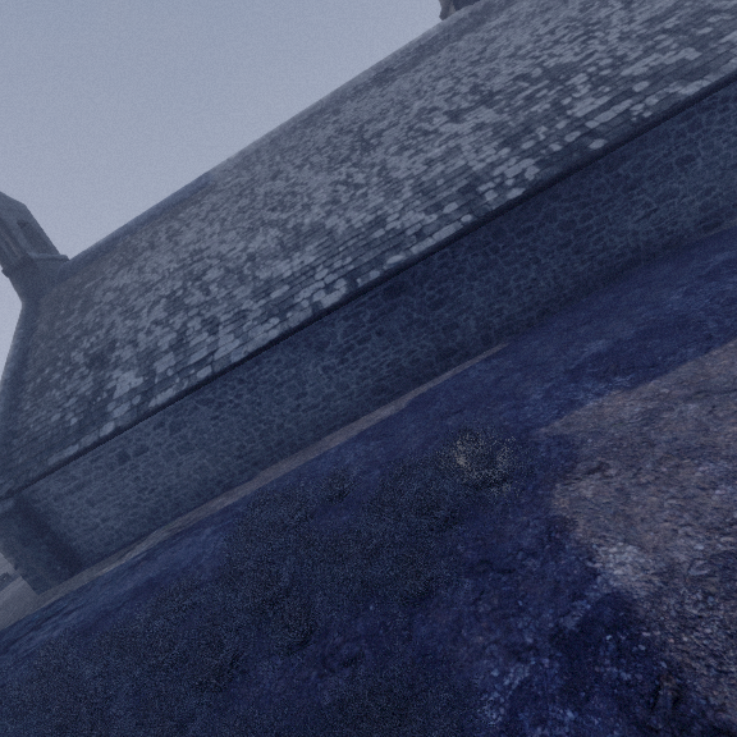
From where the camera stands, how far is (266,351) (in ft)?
33.4

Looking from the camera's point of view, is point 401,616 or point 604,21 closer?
point 401,616

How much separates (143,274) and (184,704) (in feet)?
40.5

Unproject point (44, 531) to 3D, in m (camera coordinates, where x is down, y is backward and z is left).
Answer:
(4.41, -11.21, 8.84)

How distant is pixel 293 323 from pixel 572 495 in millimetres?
7098

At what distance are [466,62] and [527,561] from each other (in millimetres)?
14242

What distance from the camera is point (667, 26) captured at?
989cm

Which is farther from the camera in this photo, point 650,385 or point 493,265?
point 493,265

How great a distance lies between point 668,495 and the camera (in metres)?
3.97

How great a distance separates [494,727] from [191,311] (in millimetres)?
11171

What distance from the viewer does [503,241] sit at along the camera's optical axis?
9.49 m

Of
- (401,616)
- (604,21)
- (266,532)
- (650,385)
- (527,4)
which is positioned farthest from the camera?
(527,4)

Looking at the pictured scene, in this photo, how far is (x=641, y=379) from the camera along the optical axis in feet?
19.1

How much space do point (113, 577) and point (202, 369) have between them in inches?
206

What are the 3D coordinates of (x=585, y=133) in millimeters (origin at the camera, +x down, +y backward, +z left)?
(-5369, -9203, -4935)

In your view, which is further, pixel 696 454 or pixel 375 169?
pixel 375 169

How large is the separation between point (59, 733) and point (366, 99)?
16.5m

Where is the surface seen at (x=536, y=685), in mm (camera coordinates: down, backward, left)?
(2357, -3152, -1254)

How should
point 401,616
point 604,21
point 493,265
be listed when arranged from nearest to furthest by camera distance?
point 401,616 → point 493,265 → point 604,21

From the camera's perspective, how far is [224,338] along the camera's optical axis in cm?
1052

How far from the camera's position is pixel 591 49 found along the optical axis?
34.5ft

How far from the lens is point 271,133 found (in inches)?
575

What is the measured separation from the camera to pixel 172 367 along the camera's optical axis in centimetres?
1075
